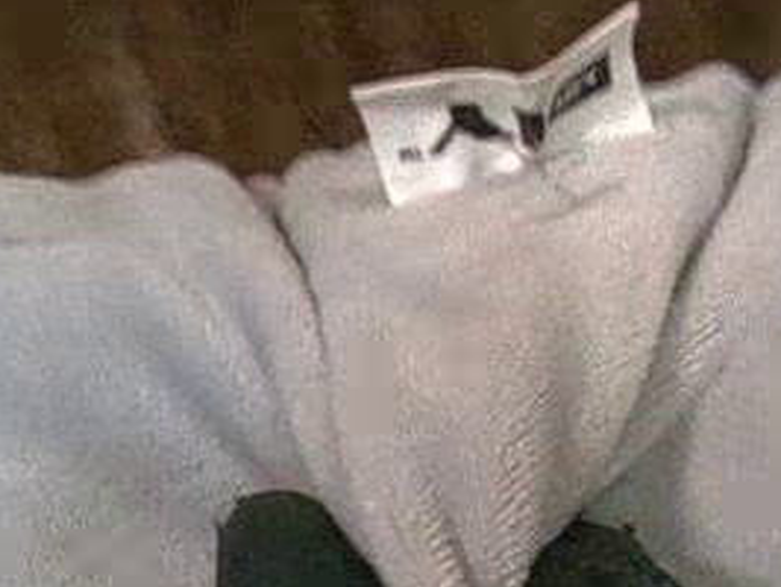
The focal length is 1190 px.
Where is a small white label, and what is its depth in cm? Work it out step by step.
Location: (509, 107)
Edge pixels: (370, 150), (637, 69)
Apparent size = sqrt((637 - 370)**2 + (150 - 69)**2) = 279 px
True size ~ 3.3 cm
Depth = focal length * true size / apparent size = 1190 * 3.3 / 279 = 14.1 cm
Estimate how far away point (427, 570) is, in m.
0.080
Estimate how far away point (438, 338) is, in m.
0.099
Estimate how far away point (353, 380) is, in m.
0.098
